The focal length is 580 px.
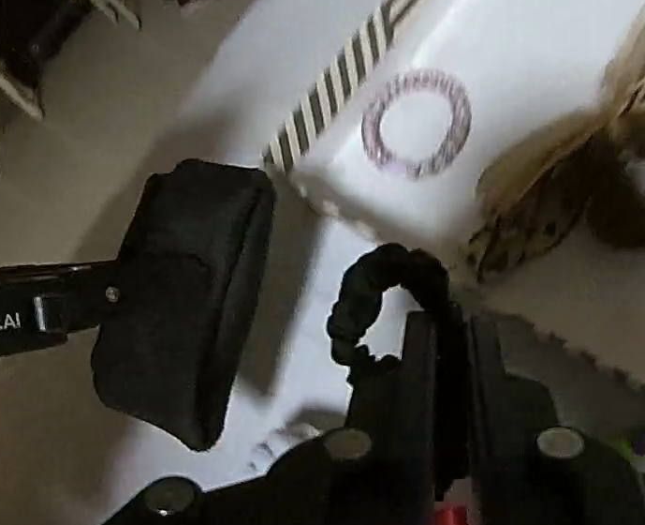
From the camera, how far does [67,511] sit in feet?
0.984

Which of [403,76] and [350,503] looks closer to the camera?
[350,503]

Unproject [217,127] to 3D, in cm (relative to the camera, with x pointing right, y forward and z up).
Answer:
(-7.0, 36.4, 8.6)

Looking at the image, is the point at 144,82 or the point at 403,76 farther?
the point at 144,82

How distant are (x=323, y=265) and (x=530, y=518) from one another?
7.96 inches

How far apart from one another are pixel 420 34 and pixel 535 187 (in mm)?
142

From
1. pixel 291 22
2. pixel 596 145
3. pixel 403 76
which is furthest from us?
pixel 291 22

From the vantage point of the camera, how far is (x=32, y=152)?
255.2cm

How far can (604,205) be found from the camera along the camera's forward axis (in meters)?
0.181

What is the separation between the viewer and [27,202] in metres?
2.333

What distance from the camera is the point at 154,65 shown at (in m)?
2.197

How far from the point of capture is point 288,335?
261 millimetres

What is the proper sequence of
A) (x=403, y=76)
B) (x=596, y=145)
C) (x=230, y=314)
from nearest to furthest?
(x=596, y=145), (x=230, y=314), (x=403, y=76)

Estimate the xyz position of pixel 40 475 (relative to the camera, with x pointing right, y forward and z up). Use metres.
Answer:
(-0.189, 0.327, -0.142)

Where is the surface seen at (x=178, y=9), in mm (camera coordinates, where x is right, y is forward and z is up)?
(-686, 2340, 1087)

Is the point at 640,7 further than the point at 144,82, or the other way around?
the point at 144,82

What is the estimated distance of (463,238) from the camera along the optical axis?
230 millimetres

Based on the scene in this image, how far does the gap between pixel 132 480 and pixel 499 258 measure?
0.219 meters

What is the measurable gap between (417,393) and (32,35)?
3529 mm

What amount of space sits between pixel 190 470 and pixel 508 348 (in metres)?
0.161

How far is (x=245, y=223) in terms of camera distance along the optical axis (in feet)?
0.700

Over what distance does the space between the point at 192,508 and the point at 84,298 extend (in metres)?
0.119

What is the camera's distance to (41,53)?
295.9cm
